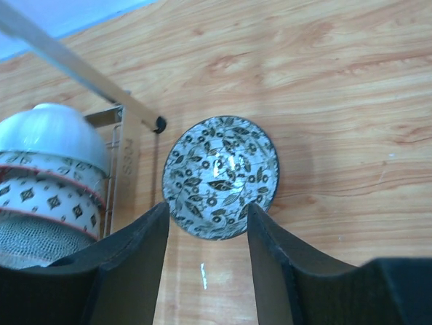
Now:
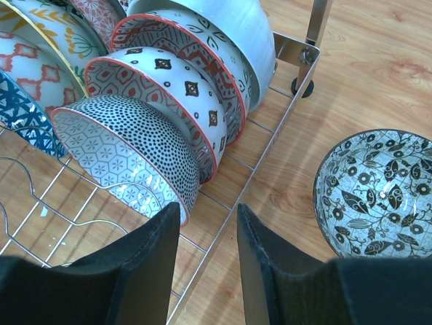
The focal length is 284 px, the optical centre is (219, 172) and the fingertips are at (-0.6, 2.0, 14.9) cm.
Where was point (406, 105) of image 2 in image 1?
[231, 89]
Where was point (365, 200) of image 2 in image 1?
[228, 179]
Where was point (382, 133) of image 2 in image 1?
[192, 131]
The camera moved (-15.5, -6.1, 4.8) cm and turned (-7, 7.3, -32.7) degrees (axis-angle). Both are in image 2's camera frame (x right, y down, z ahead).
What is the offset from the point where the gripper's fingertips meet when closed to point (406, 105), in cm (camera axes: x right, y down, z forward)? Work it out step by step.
Same point in image 1: (231, 89)
Lens distortion: small
Corrected for the turn = (231, 89) rotated by (7, -7.3, 32.7) degrees = (251, 63)
Parallax in x = 251 − 406 = -155 px
Pixels from centre = 251 − 219 = 32 px
Depth = (focal length × move right − pixels from centre × move ahead) / parallax = (284 × (-15.5) − 32 × 4.8) / (-155) = (-4402 − 153.6) / (-155) = -4555.6 / (-155) = 29.4 cm
Right of the camera ≈ 19.7 cm
Down from the camera ≈ -7.1 cm
Offset = (right, down, depth) − fingertips = (19.7, -7.1, 29.4) − (-0.6, 2.0, 14.9) = (20.3, -9.1, 14.5) cm
Is that point where the fingertips would close? no
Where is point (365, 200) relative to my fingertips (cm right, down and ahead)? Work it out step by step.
Same point in image 1: (228, 179)
Lens distortion: small
Corrected for the turn = (228, 179) rotated by (7, -7.3, 32.7) degrees = (198, 140)
Parallax in x = 198 − 365 = -167 px
Pixels from centre = 198 − 219 = -21 px
Depth = (focal length × move right − pixels from centre × move ahead) / parallax = (284 × (-15.5) − (-21) × 4.8) / (-167) = (-4402 − (-100.8)) / (-167) = -4301.2 / (-167) = 25.8 cm
Right of the camera = (x − centre x) × depth / focal length = (365 − 219) × 25.8 / 284 = 13.3 cm
Down from the camera = (y − centre y) × depth / focal length = (200 − 172) × 25.8 / 284 = 2.5 cm
Offset = (right, down, depth) − fingertips = (13.3, 2.5, 25.8) − (-0.6, 2.0, 14.9) = (13.9, 0.5, 10.9) cm
Is that point where the fingertips would close? no
